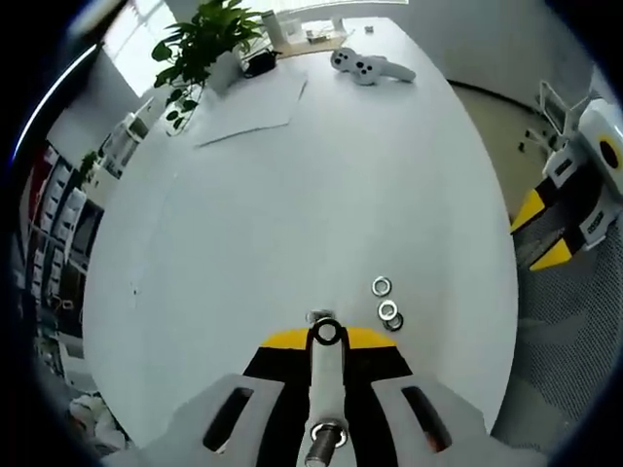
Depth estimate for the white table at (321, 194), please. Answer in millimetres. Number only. 244
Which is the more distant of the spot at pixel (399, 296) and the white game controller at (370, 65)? white game controller at (370, 65)
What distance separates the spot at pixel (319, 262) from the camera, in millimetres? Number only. 213
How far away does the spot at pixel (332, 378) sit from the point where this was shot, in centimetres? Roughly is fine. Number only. 17
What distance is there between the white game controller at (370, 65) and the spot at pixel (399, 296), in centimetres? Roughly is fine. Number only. 40
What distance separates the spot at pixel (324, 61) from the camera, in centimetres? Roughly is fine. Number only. 42
